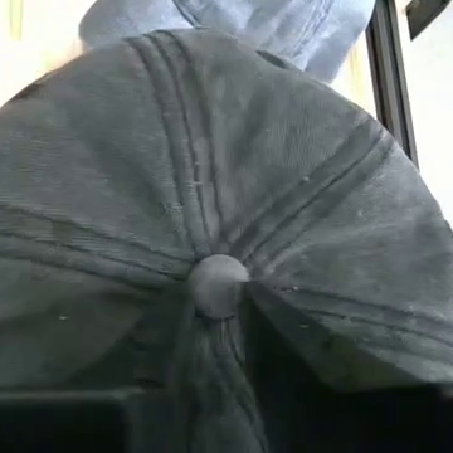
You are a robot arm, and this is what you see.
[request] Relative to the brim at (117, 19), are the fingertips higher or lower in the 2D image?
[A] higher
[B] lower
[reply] B
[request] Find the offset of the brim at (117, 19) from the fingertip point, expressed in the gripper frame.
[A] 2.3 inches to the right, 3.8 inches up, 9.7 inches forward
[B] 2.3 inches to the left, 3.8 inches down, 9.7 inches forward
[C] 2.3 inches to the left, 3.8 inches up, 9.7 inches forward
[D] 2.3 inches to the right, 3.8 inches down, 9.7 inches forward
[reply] C
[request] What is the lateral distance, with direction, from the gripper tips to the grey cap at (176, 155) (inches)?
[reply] 0.5 inches to the left
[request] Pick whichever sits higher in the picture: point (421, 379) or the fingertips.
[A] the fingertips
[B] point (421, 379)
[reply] A
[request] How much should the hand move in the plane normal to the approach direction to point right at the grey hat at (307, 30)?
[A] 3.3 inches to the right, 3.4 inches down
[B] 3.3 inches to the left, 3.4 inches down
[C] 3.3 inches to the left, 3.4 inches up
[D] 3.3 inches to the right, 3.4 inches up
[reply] D
